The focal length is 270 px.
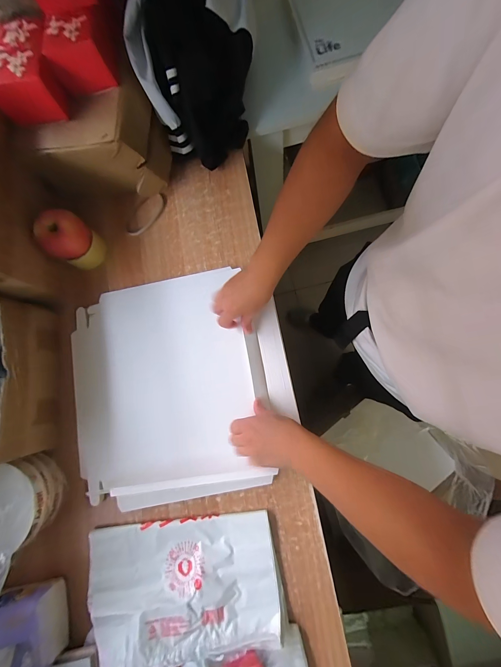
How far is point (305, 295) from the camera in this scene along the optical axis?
1342mm

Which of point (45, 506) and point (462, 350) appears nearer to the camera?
point (462, 350)

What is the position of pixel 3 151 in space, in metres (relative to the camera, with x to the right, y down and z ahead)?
(-0.386, -0.289, 0.434)

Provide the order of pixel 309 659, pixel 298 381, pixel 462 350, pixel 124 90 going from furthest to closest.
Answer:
1. pixel 298 381
2. pixel 124 90
3. pixel 309 659
4. pixel 462 350

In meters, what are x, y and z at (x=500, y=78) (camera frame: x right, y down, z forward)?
(0.154, -0.158, 0.155)

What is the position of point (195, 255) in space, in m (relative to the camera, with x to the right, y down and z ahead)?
(-0.108, -0.159, 0.540)

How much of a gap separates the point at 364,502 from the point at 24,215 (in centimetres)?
64.6

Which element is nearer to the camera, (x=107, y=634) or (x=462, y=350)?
(x=462, y=350)

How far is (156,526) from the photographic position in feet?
1.507

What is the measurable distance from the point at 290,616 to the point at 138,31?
0.974 meters

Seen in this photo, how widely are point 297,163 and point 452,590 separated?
0.424 metres

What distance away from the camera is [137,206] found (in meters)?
0.558

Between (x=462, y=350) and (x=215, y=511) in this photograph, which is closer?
(x=462, y=350)

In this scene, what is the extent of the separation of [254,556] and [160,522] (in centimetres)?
16.4

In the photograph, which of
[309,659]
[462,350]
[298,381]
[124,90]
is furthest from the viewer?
[298,381]

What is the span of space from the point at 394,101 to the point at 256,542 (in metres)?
0.594

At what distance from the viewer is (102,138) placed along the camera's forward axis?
452 mm

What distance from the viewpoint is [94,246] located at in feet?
1.827

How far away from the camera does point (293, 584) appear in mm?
436

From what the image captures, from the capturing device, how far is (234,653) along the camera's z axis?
397mm

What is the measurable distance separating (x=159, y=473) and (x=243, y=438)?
165mm

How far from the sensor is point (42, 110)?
445 mm

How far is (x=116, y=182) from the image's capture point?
20.60 inches
